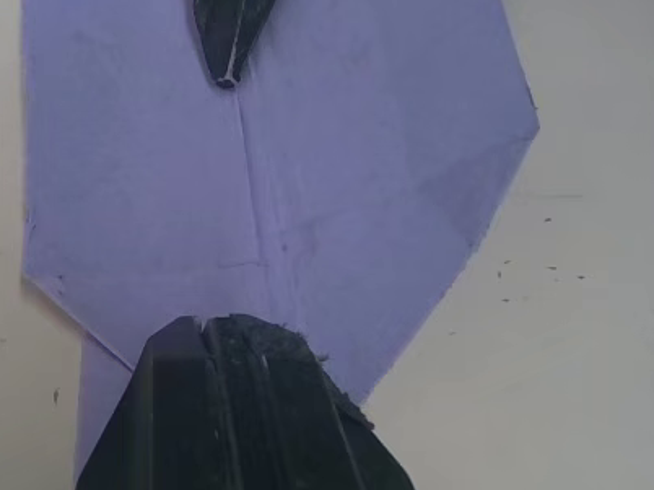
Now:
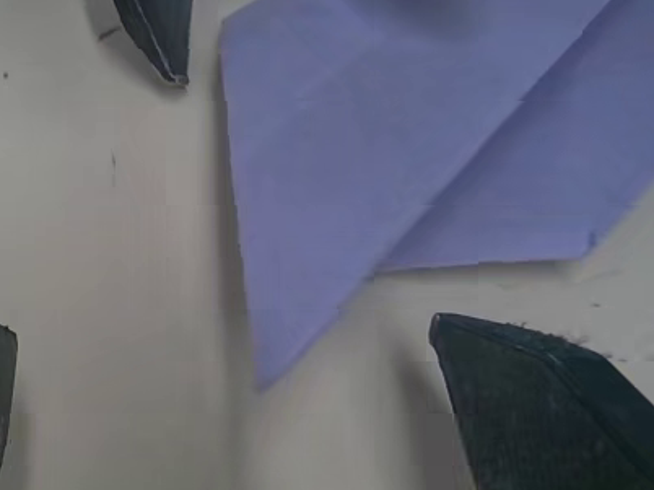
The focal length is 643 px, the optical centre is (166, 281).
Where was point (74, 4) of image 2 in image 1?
out of view
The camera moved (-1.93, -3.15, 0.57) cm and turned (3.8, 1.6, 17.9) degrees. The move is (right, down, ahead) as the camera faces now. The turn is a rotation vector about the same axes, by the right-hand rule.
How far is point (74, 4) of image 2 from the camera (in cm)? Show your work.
In image 1: out of view, so can't triangulate
Estimated depth ≈ 19.2 cm
